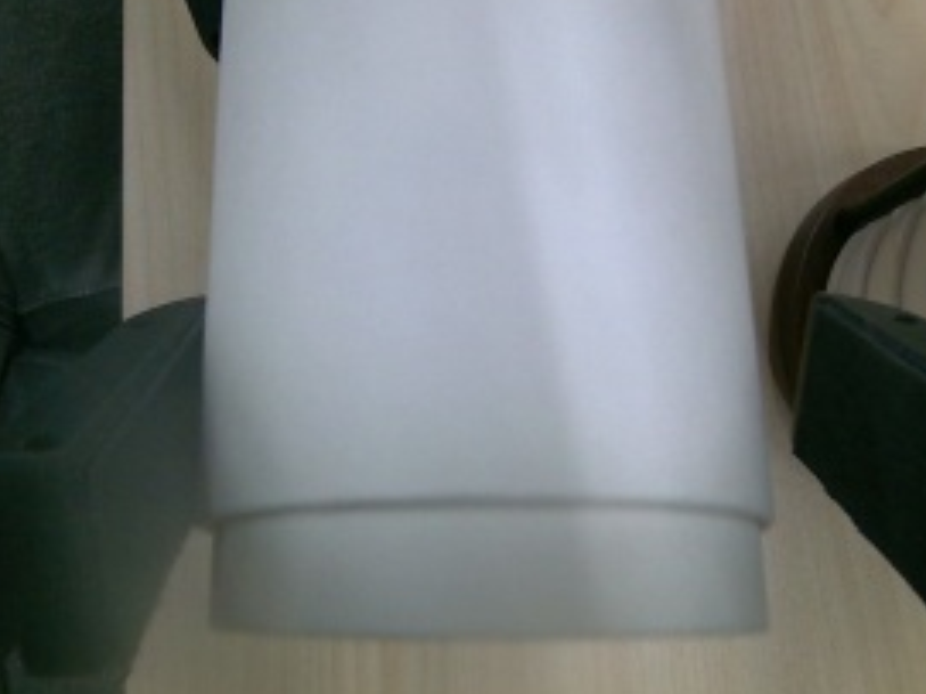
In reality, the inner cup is 14 millimeters wide.
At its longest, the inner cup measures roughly 64 millimeters.
